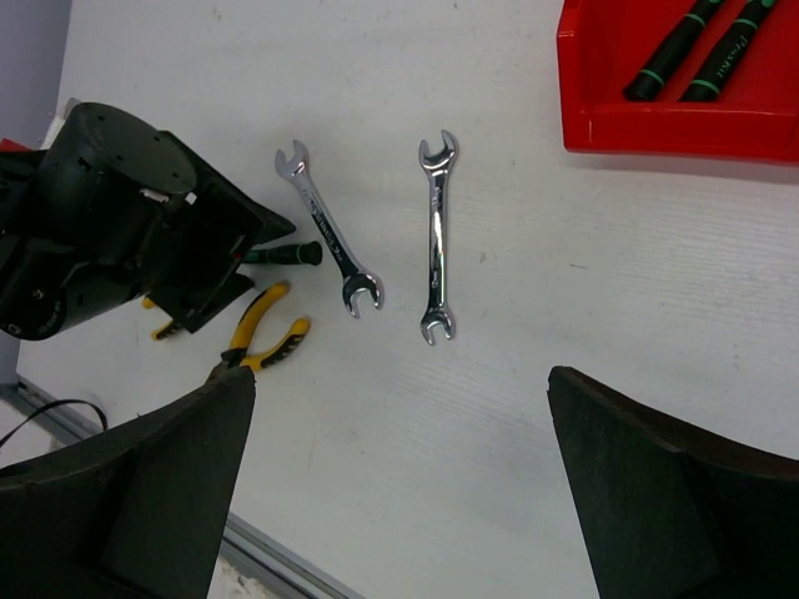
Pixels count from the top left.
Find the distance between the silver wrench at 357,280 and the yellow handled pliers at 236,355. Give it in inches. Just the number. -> 5.4
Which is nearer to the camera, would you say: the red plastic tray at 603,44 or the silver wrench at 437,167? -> red plastic tray
